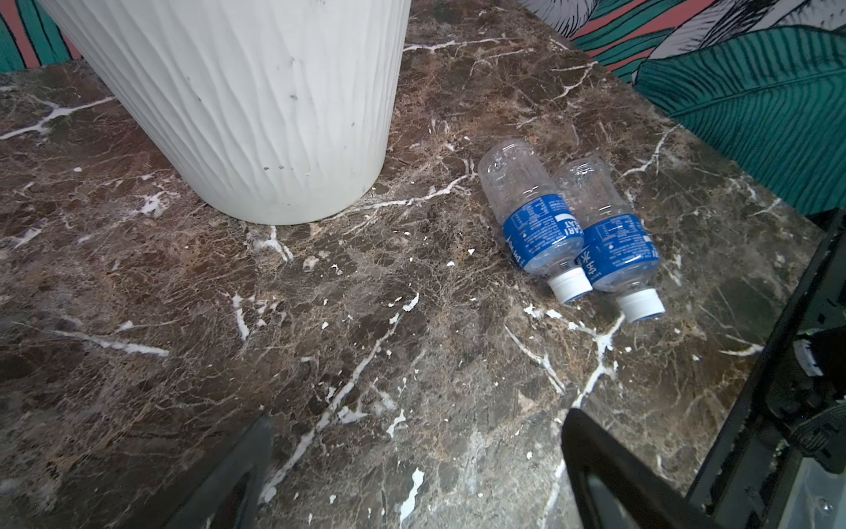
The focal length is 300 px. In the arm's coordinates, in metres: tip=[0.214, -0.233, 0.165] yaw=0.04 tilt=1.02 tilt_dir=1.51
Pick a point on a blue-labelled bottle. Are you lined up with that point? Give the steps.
Blue-labelled bottle: pixel (542, 228)
Going straight down, the gripper lands at: (380, 438)
Offset right in the picture ≈ 0.135 m
Offset up in the picture ≈ 0.152 m
Picture right, in the arm's axes = (cos(yaw), sin(yaw)) = (cos(0.04), sin(0.04)) = (0.999, 0.040)
Picture up, in the arm's axes = (-sin(yaw), cos(yaw)) = (-0.040, 0.999)
Move = offset right × picture right + offset up × picture up = 0.135 × (0.999, 0.040) + 0.152 × (-0.040, 0.999) = (0.129, 0.157) m
Target = tip + move = (0.214, -0.233) + (0.129, 0.157) = (0.343, -0.076) m
Distance to move = √(0.129² + 0.157²) = 0.203 m
Lined up (within 0.02 m)? 0.203 ≥ 0.02, so no
